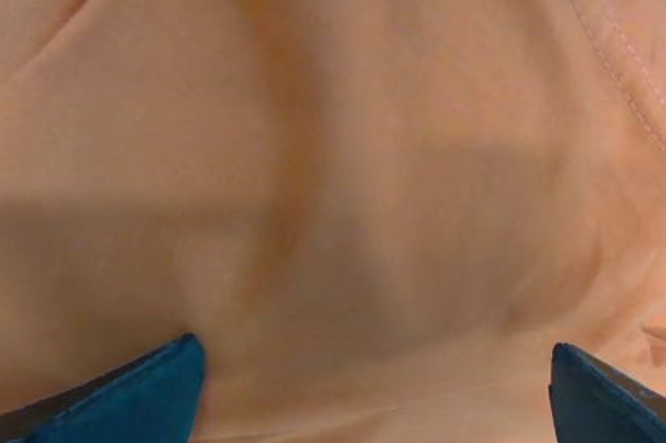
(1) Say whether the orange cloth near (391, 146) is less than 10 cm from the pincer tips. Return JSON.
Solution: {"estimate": true}
